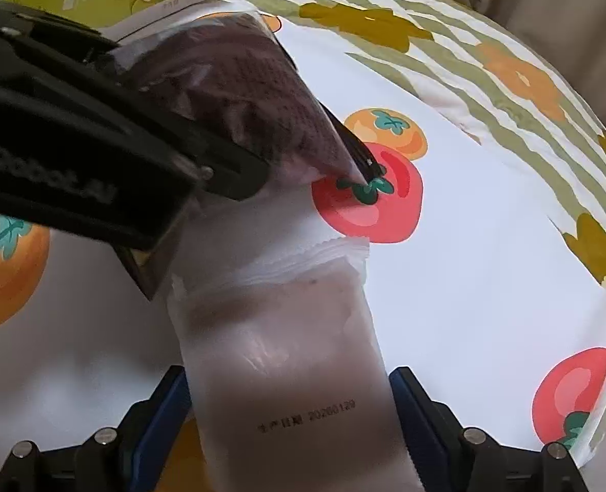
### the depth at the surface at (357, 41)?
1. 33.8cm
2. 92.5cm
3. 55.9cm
3.

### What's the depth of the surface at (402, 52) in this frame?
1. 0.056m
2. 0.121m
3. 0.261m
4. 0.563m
4.

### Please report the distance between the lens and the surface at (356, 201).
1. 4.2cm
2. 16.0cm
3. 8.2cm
2.

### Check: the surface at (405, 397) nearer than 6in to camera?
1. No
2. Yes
2.

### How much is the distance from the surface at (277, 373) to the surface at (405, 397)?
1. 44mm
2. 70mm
1.

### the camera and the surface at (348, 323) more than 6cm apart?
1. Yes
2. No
1.

